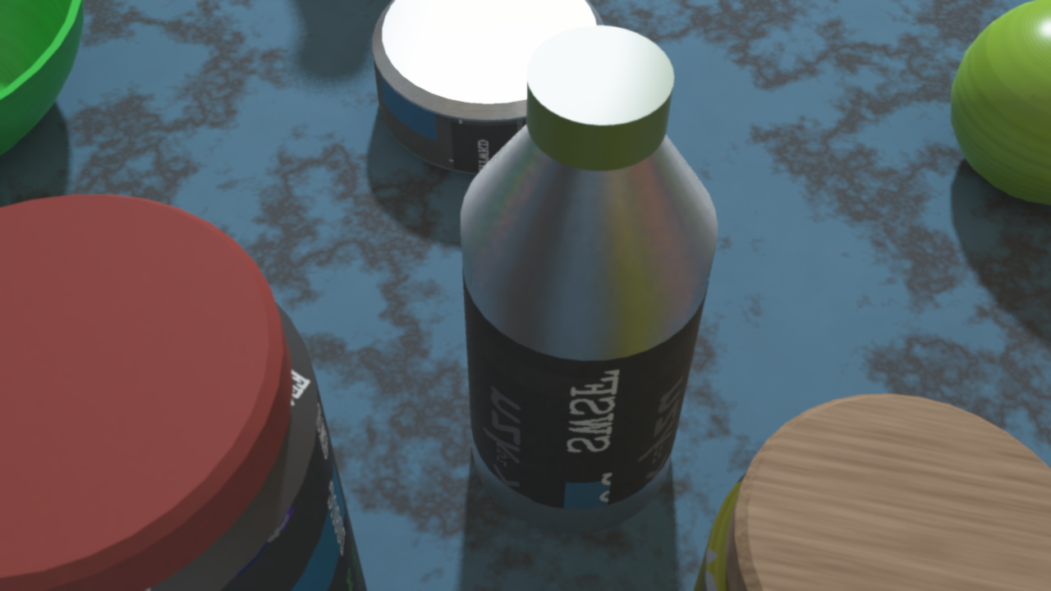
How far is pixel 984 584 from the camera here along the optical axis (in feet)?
0.651

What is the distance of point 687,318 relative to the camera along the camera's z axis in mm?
269

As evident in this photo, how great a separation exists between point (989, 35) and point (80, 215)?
0.308m

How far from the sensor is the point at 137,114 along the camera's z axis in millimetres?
437

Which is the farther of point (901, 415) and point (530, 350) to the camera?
point (530, 350)

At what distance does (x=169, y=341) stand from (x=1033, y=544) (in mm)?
152

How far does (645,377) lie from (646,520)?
76 mm

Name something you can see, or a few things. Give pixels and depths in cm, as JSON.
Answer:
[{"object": "bottle", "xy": [584, 286], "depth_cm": 24.9}]

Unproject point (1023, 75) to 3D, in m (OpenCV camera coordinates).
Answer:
(0.160, -0.071, 0.372)

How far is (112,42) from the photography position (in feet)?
1.518

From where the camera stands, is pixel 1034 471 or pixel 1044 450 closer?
pixel 1034 471

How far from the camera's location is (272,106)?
0.441 m

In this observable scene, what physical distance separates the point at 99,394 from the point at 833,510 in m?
0.127

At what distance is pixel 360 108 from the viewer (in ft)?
1.445

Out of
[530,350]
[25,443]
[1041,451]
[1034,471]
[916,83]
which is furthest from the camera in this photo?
[916,83]

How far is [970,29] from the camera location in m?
0.472

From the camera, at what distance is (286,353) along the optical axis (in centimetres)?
19.4

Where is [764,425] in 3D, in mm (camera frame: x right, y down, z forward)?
(74, 40, 355)
